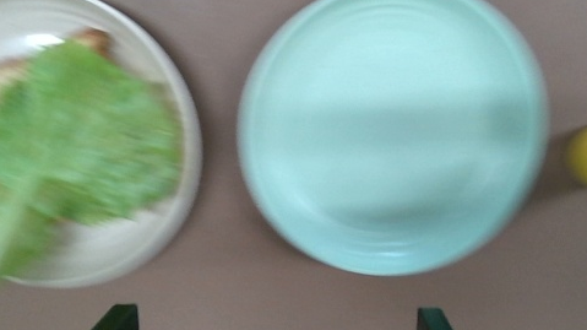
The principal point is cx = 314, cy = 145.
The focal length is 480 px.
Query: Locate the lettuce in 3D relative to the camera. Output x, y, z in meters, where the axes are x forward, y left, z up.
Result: (0.286, 0.142, 0.001)
